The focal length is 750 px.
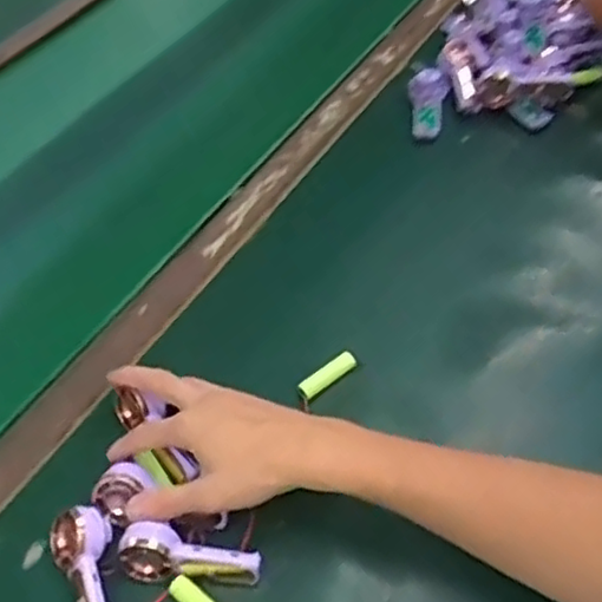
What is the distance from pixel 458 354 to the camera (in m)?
0.685

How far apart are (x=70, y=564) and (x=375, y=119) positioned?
0.492 m

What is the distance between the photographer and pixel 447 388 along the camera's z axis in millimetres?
693

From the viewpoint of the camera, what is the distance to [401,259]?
27.29 inches

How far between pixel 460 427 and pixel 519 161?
0.285 meters

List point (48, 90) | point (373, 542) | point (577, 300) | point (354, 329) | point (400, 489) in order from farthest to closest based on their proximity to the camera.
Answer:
point (48, 90) > point (354, 329) > point (577, 300) > point (373, 542) > point (400, 489)

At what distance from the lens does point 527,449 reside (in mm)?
659

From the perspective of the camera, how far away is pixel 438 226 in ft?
2.233

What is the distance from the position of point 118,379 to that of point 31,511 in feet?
0.364

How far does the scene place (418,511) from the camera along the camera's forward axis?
0.474m

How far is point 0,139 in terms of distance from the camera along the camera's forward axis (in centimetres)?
95.6

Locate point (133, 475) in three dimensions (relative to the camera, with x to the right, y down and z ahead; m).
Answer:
(-0.116, 0.121, 0.532)

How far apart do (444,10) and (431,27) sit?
4.2cm

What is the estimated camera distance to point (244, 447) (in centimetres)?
49.7

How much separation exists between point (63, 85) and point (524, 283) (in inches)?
26.80

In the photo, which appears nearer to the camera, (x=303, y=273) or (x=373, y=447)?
(x=373, y=447)

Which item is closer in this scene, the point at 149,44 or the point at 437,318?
the point at 437,318

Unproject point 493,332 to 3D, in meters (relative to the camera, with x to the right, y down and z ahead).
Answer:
(0.169, 0.027, 0.661)

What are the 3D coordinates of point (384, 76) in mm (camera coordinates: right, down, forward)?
(92, -248, 819)

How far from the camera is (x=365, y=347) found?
725 mm

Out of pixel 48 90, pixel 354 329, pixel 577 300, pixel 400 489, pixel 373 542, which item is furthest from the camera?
pixel 48 90

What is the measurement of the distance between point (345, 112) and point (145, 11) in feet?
1.495

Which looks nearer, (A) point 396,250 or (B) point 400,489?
(B) point 400,489
